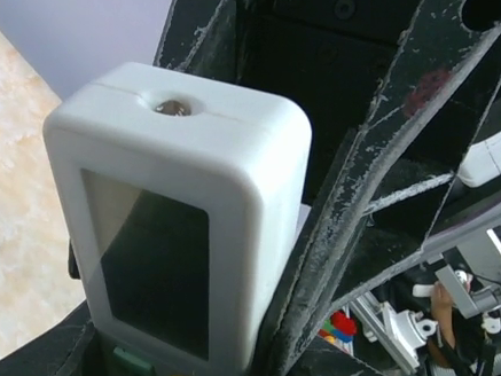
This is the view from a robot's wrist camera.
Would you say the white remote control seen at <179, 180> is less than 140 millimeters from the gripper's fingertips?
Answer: Yes
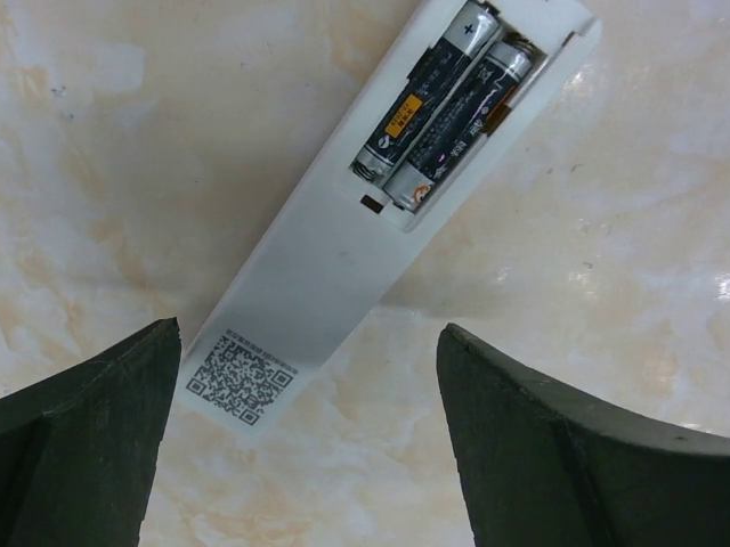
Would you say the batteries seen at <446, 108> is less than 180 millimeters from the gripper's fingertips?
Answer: Yes
